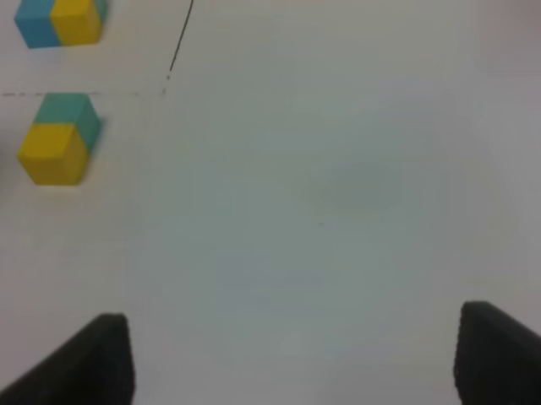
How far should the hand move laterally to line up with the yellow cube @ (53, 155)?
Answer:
From here, 7.1 inches left.
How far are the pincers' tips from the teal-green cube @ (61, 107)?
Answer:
Estimated at 16.0 inches.
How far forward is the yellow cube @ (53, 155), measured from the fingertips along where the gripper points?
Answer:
Estimated 12.2 inches.
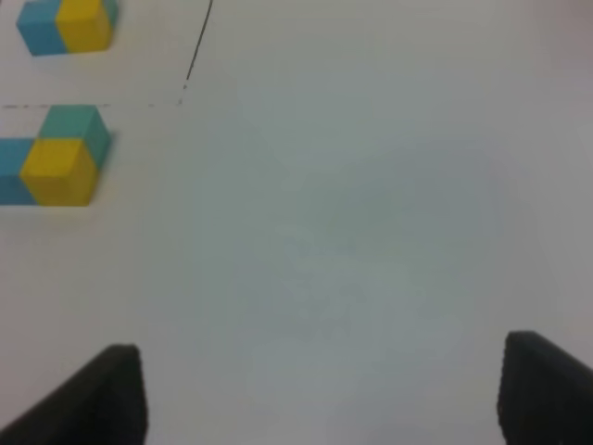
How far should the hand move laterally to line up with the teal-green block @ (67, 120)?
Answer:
From here, 7.4 inches left.
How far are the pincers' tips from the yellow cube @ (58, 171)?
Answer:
Estimated at 14.3 inches.
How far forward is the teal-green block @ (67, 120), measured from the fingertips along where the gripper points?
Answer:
Estimated 14.1 inches.
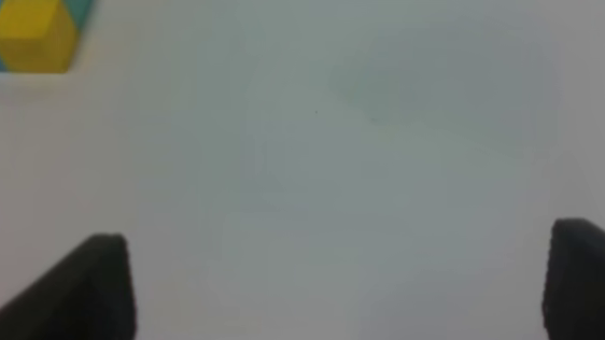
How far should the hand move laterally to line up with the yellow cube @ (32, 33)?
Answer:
From here, 7.1 inches left.
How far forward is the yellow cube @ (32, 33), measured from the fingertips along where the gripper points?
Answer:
Estimated 12.2 inches.
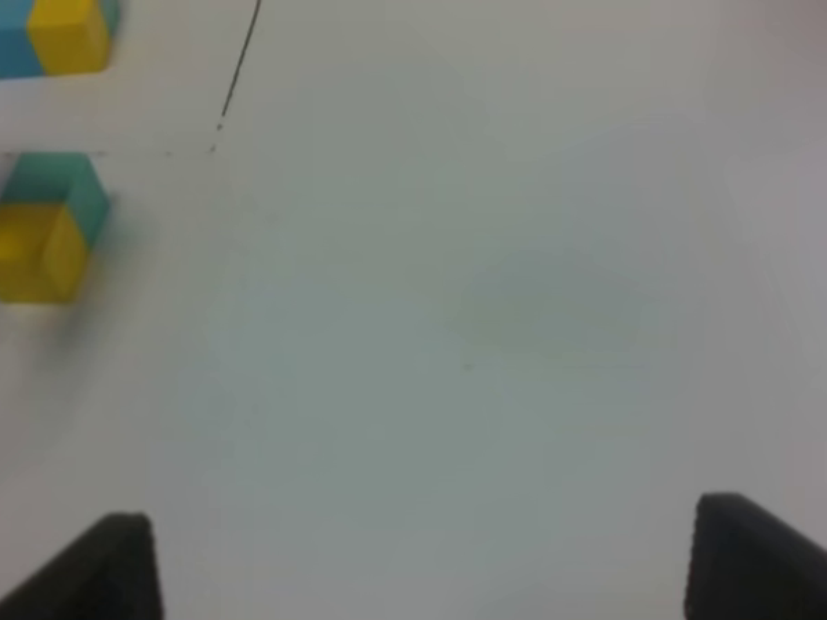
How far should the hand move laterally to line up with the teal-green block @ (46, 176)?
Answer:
From here, 7.4 inches left.
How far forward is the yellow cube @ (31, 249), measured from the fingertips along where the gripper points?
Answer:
Estimated 12.3 inches.
